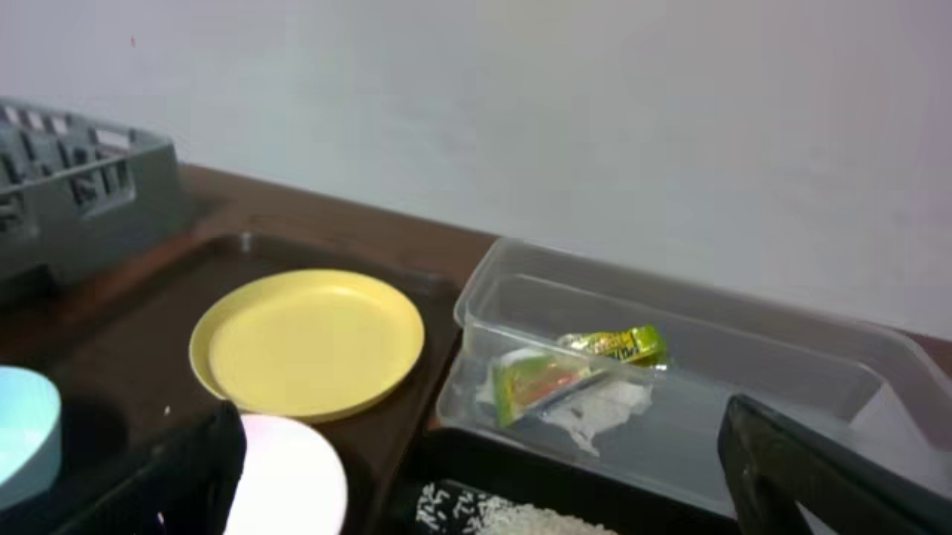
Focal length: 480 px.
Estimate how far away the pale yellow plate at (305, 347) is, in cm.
37.8
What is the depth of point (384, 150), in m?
0.624
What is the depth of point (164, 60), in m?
0.655
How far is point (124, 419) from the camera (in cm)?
32.9
